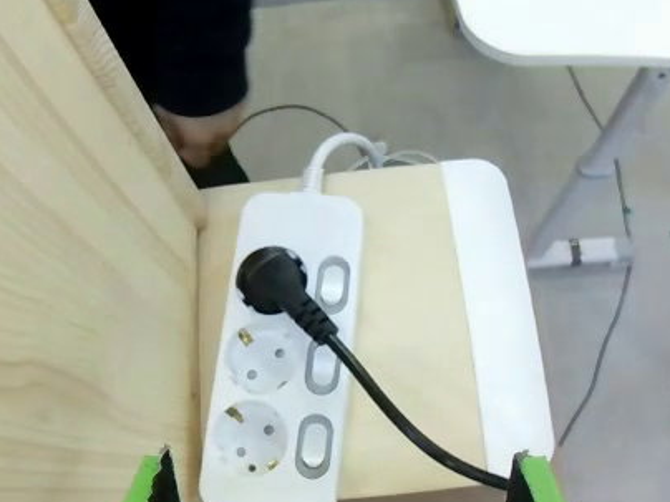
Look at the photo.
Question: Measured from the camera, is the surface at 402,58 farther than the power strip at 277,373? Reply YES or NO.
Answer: YES

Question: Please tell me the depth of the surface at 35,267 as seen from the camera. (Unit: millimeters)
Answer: 168 millimeters

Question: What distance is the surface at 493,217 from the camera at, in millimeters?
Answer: 368 millimeters

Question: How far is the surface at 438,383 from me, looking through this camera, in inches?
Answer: 13.1 inches

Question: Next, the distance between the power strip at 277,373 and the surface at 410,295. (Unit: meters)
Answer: 0.097 meters

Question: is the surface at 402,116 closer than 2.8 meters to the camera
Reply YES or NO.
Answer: YES

